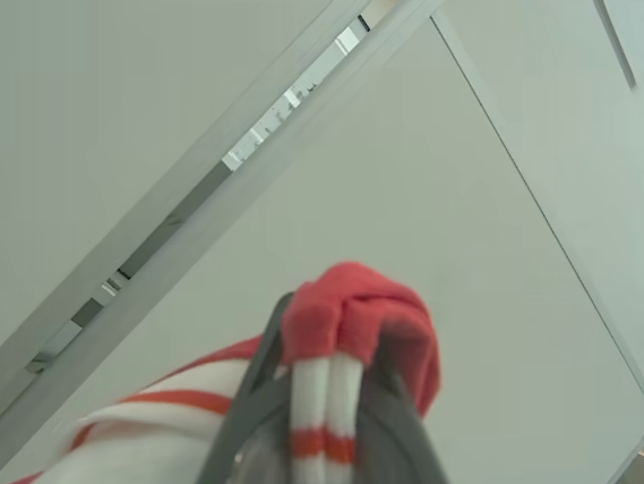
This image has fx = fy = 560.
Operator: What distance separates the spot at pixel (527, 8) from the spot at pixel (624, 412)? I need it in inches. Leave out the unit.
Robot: 29.9
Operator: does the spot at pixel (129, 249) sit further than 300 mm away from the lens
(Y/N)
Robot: Y.
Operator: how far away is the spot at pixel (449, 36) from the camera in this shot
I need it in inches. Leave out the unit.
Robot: 25.9
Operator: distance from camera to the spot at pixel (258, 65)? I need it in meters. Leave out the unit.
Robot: 0.583
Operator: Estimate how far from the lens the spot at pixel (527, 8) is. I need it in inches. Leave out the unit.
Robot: 27.5
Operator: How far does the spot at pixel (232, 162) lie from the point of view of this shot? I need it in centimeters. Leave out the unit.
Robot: 59.7
